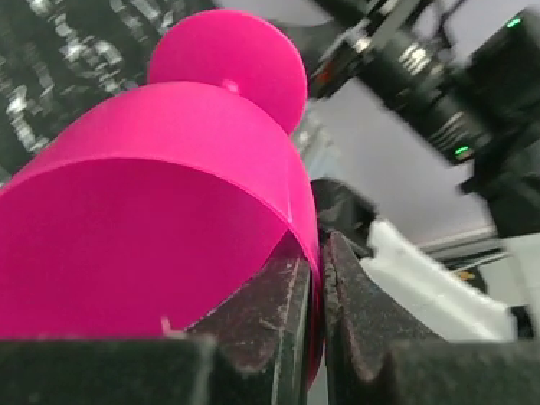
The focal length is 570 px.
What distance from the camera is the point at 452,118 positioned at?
39.2 cm

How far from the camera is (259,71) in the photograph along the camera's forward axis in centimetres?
25.7

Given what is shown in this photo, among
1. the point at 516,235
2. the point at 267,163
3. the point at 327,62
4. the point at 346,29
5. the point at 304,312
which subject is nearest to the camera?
the point at 304,312

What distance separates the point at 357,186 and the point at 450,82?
470 mm

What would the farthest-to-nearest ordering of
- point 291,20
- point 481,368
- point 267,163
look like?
1. point 291,20
2. point 267,163
3. point 481,368

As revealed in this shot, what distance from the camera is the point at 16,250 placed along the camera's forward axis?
0.14m

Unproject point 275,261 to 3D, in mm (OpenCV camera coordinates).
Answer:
(1, 12, 115)

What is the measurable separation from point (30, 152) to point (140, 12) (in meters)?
0.21

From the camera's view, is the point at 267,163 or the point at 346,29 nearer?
the point at 267,163

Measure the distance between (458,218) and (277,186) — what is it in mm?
756

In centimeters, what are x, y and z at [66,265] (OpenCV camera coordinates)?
(-5.3, 1.7, 15.6)

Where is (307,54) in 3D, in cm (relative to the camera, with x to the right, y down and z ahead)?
(2.9, -11.5, 43.2)

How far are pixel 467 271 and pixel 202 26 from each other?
64.5 cm

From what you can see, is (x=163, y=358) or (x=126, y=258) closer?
(x=163, y=358)

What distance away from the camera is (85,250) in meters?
0.16

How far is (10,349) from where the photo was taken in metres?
0.04

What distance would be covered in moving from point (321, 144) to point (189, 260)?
2.103 feet

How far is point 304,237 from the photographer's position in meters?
0.12

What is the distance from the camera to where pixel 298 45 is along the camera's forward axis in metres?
0.44

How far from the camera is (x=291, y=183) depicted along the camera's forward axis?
13.4 cm

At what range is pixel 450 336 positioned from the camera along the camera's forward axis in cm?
52.9

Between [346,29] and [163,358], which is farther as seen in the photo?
[346,29]
